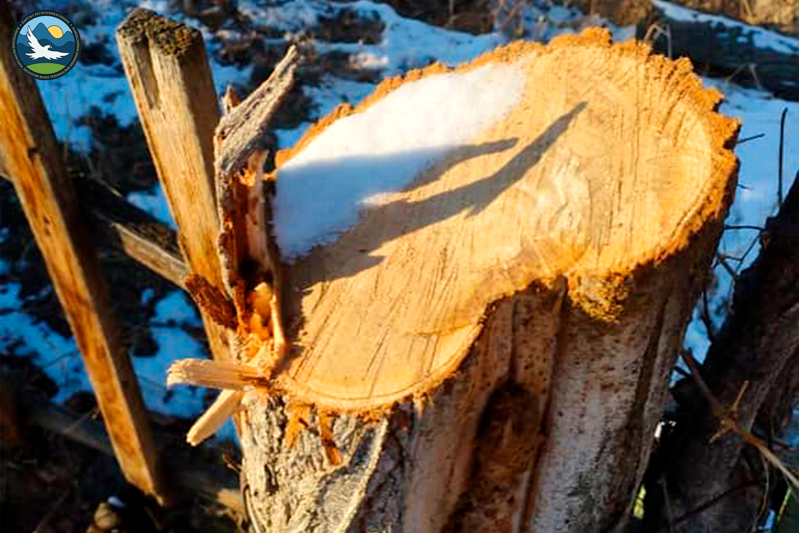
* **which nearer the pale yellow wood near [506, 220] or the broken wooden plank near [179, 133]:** pale yellow wood
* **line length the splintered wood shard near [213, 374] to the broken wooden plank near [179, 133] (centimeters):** 35.3
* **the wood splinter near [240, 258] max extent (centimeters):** 30.5
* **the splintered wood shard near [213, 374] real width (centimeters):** 2.0
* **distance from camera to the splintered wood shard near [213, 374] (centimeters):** 92.8
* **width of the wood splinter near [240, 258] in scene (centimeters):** 6.5
